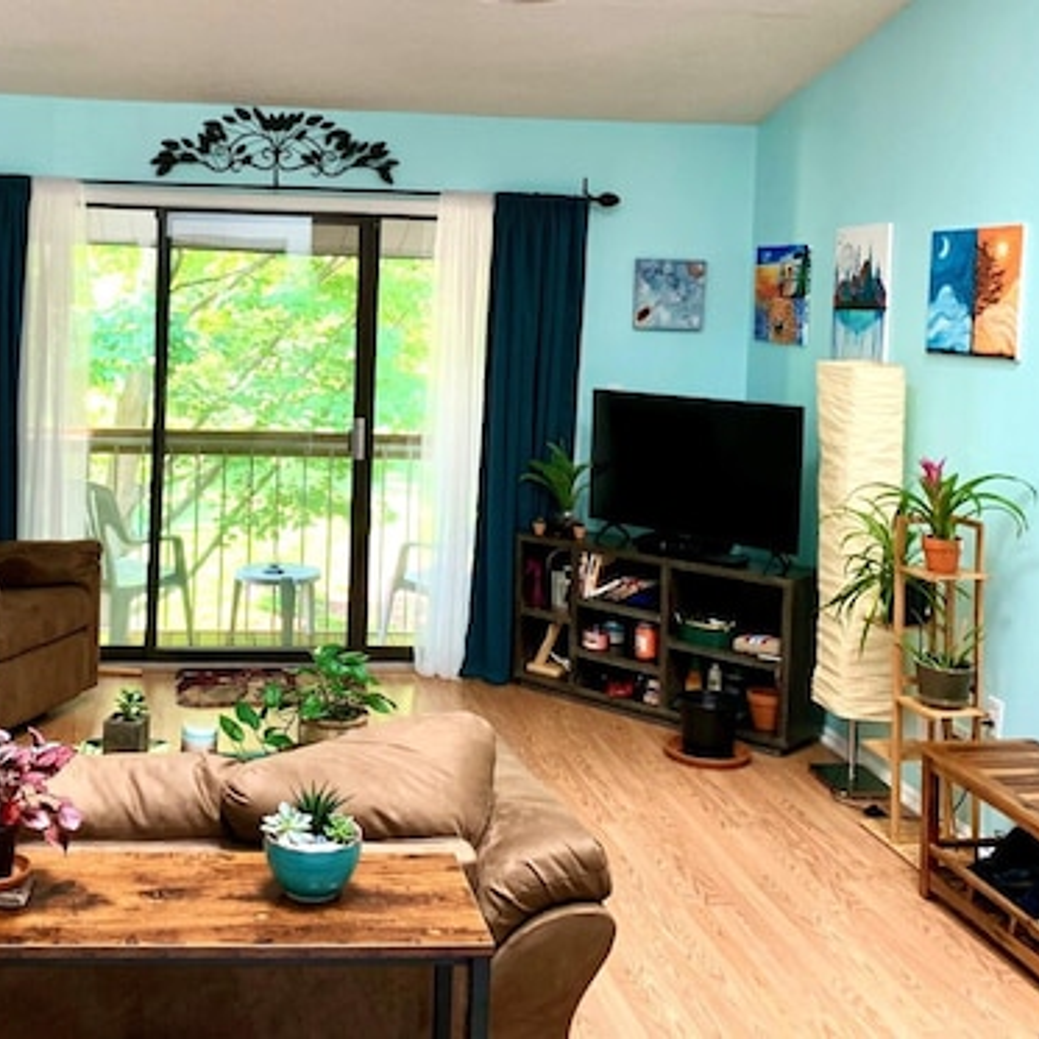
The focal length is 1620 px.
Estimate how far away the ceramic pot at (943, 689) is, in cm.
445.7
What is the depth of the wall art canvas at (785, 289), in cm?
630.1
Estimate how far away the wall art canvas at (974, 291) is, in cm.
469.1
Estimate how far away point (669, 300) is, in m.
6.688
